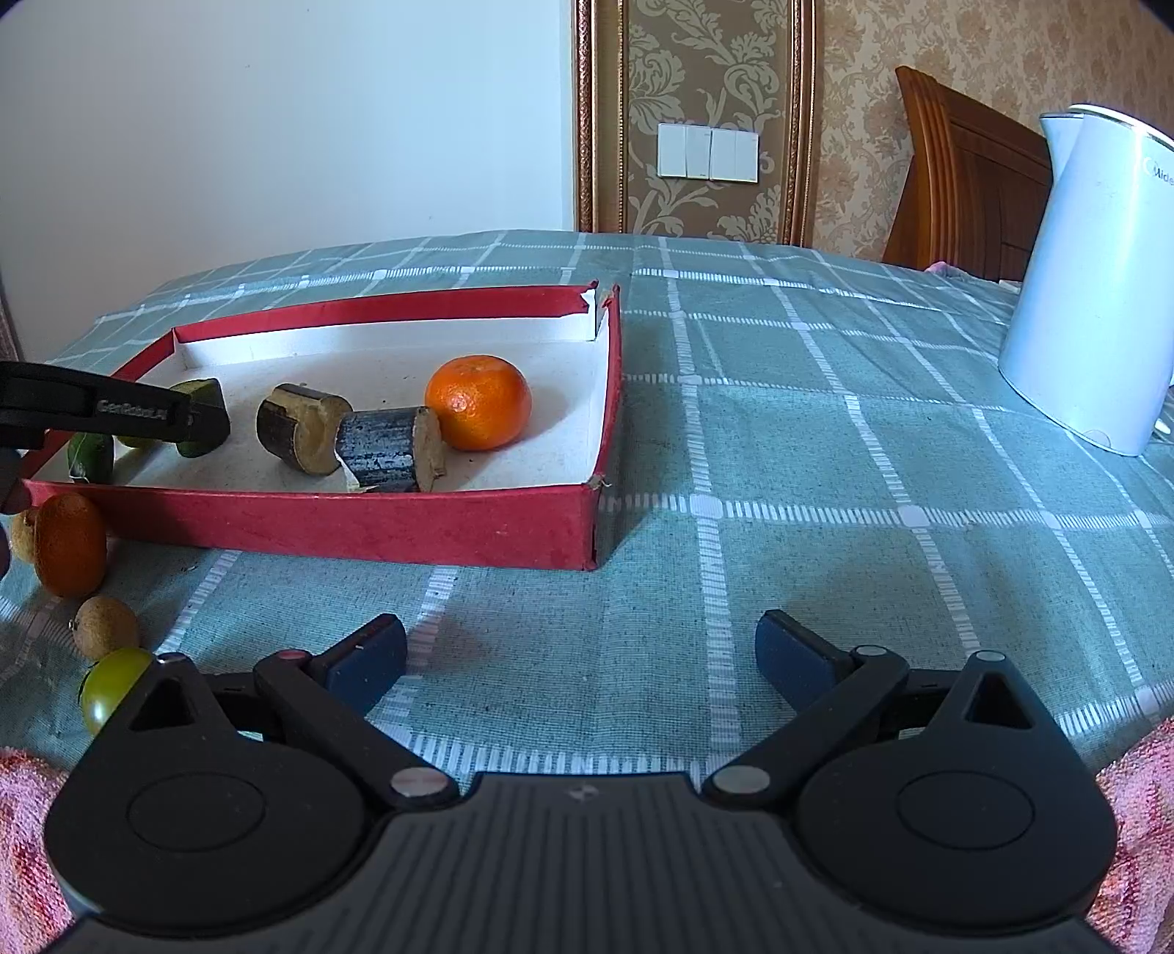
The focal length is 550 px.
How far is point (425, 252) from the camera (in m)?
0.530
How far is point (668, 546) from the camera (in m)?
0.186
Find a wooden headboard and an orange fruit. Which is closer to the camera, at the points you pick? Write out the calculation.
Wooden headboard: pixel (980, 170), depth ≈ 73.3 cm
Orange fruit: pixel (478, 395), depth ≈ 21.2 cm
Comparison: 21.2 < 73.3
Closer: orange fruit
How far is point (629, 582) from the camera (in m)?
0.174
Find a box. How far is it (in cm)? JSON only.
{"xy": [519, 505], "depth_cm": 15.7}
